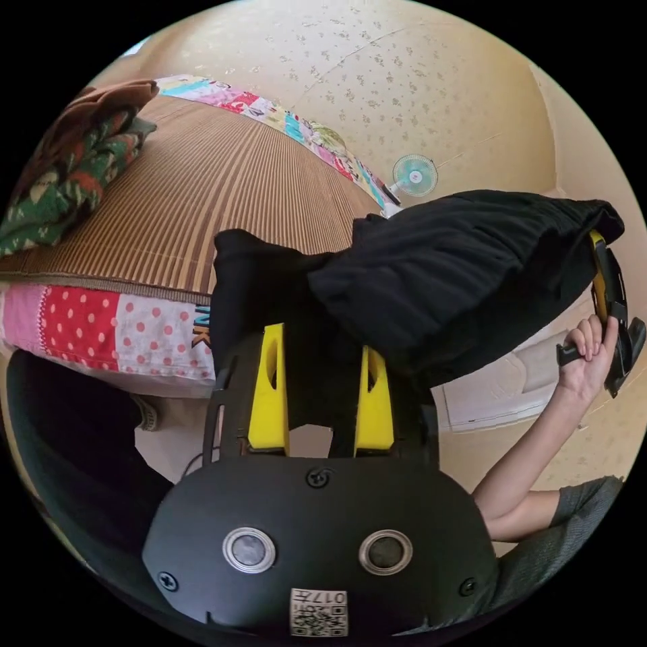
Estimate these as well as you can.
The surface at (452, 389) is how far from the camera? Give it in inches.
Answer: 93.4 inches
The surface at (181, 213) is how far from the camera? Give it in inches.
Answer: 7.7 inches
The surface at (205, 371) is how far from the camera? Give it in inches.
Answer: 8.2 inches
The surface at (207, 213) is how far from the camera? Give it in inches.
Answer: 9.0 inches
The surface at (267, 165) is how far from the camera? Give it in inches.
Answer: 15.6 inches
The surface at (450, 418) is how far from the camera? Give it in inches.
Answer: 90.3 inches
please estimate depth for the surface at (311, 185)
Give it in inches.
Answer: 20.5 inches
